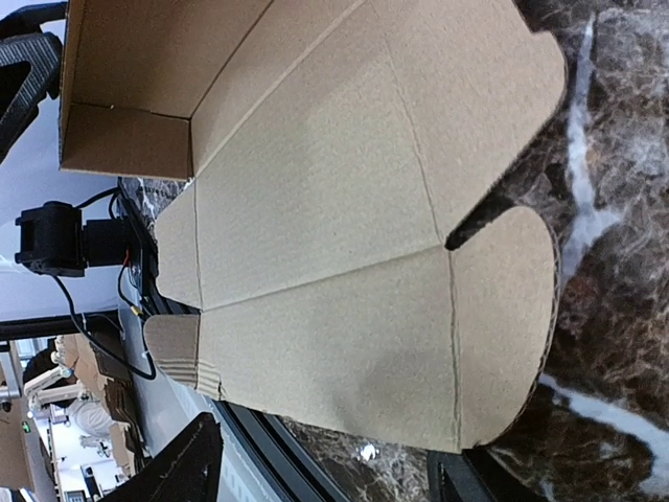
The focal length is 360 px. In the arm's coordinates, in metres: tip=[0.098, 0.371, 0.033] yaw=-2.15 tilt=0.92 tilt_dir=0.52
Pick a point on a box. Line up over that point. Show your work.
Box: at (340, 130)
Going straight down, the gripper lands at: (365, 414)
Error right in the picture ~ -0.019 m
Error up in the picture ~ 0.090 m
Picture right, in the arm's axes = (cos(yaw), sin(yaw)) = (cos(-2.15), sin(-2.15)) = (-0.547, -0.837)
Picture up, in the arm's axes = (-sin(yaw), cos(yaw)) = (0.837, -0.547)
Move = error right * picture right + error up * picture up = -0.019 * (-0.547, -0.837) + 0.090 * (0.837, -0.547) = (0.086, -0.033) m
Target = tip + move = (0.098, 0.371) + (0.086, -0.033) = (0.184, 0.338) m
Distance to move = sqrt(0.086**2 + (-0.033)**2) = 0.092 m
Lined up to begin with (within 0.02 m)? 0.092 >= 0.02, so no
